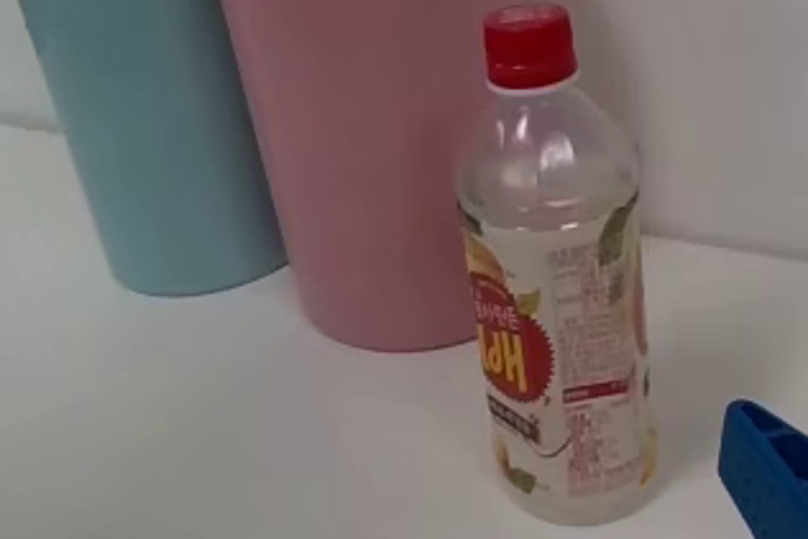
What's the minimum gripper opening that fits around the bottle? Tell me briefly.

The breadth of the bottle is about 0.064 m.

Who's closer to the camera, the pink bin or the bottle? Use a full sentence.

Looking at the pink bin and the bottle, the camera sits closer to the bottle.

